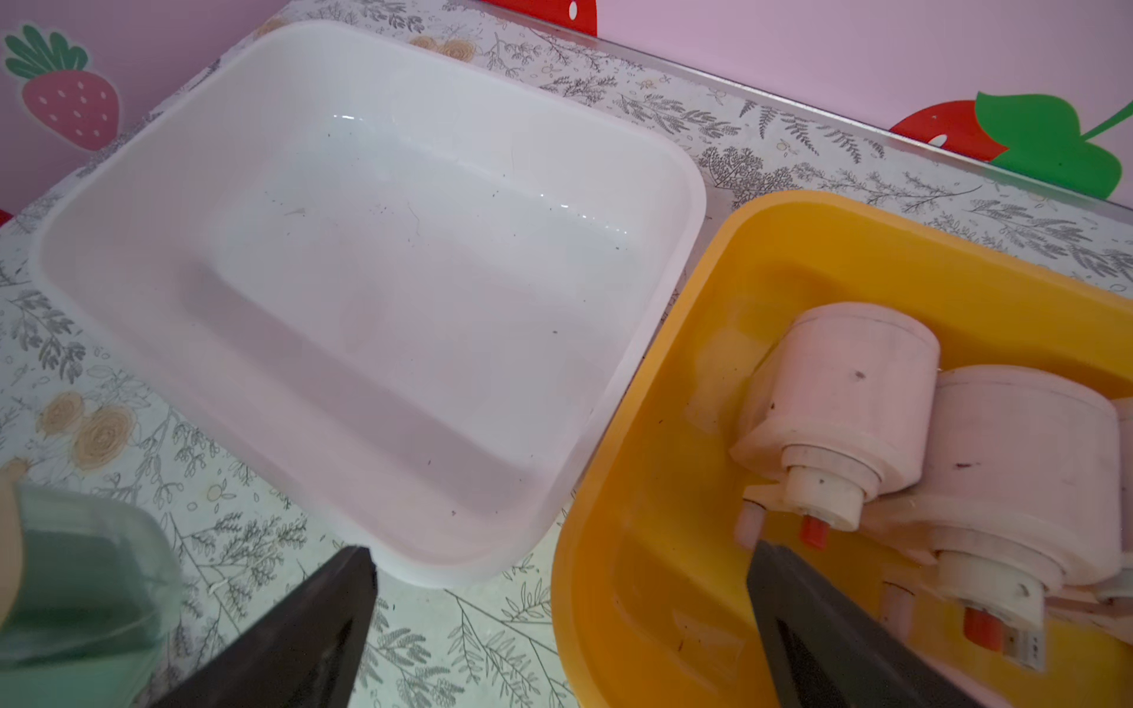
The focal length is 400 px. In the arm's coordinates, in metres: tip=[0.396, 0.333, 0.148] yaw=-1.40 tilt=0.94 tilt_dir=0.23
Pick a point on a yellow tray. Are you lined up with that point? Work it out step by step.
Yellow tray: pixel (655, 623)
Where the gripper would land, going straight down: (573, 571)
Gap right in the picture ~ 0.038 m
Gap up in the picture ~ -0.022 m
Picture right, in the arm's axes = (cos(yaw), sin(yaw)) = (cos(-1.40), sin(-1.40)) = (0.170, -0.985)
Picture up, in the arm's axes = (-sin(yaw), cos(yaw)) = (0.985, 0.170)
Move = gap right * picture right + gap up * picture up = 0.038 * (0.170, -0.985) + (-0.022) * (0.985, 0.170) = (-0.015, -0.041) m
New position = tip + move = (0.396, 0.333) + (-0.015, -0.041) = (0.381, 0.292) m
Length of the move = sqrt((-0.015)**2 + (-0.041)**2) = 0.044 m
Lined up (within 0.02 m)? 0.044 >= 0.02, so no
